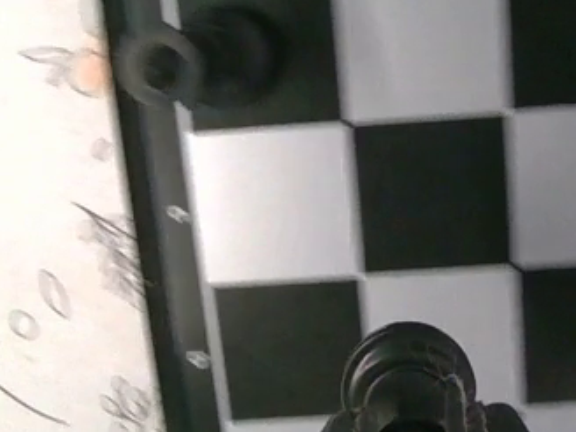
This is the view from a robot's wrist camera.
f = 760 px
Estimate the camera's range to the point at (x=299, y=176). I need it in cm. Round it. 15 centimetres.
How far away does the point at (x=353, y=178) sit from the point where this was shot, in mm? 150 millimetres.
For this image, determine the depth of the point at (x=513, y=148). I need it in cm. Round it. 14 centimetres.
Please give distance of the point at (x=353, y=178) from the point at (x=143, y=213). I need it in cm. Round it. 4 centimetres.
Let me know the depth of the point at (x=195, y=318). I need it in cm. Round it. 16 centimetres.
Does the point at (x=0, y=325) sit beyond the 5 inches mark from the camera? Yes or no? Yes.
